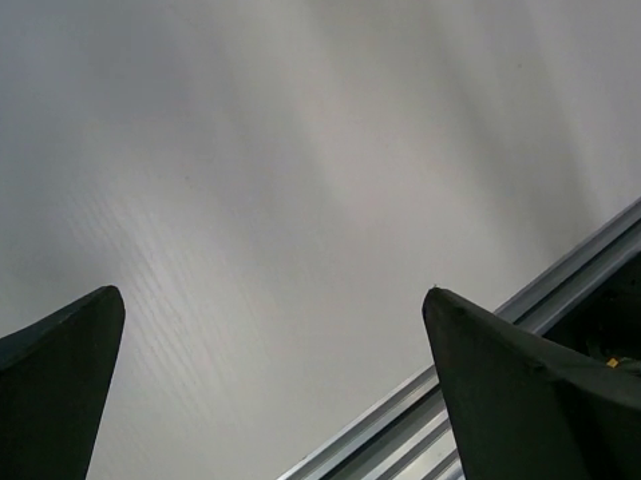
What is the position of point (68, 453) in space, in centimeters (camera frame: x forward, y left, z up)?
(10.8, 5.4, -4.6)

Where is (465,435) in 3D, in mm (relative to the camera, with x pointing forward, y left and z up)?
(124, -33, -46)

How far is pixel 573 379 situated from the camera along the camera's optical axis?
0.087 meters

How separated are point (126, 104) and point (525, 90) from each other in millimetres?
360

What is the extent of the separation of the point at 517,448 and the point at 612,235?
54.8cm

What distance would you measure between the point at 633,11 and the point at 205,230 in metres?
0.537

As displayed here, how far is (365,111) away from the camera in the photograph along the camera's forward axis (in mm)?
393

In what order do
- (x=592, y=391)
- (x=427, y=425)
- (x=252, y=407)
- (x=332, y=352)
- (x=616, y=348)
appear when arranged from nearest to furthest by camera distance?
(x=592, y=391) → (x=252, y=407) → (x=332, y=352) → (x=427, y=425) → (x=616, y=348)

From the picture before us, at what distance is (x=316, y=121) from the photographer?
1.215 ft

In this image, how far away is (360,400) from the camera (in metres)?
0.398

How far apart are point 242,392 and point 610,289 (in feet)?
1.324

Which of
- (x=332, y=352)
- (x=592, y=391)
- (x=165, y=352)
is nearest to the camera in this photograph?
(x=592, y=391)

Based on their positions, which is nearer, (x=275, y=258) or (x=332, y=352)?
(x=275, y=258)

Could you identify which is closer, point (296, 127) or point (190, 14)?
point (190, 14)

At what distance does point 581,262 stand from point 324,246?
0.307 meters

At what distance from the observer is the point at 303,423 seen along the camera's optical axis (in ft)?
1.217

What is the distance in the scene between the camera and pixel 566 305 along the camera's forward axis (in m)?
0.520

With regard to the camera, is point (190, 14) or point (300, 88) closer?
point (190, 14)

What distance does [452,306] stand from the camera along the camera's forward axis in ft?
0.435

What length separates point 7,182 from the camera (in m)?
0.269

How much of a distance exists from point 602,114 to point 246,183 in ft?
1.342

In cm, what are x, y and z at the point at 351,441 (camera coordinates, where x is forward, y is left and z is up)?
(39.5, -2.3, -15.2)

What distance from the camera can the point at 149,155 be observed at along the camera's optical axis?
0.309 m
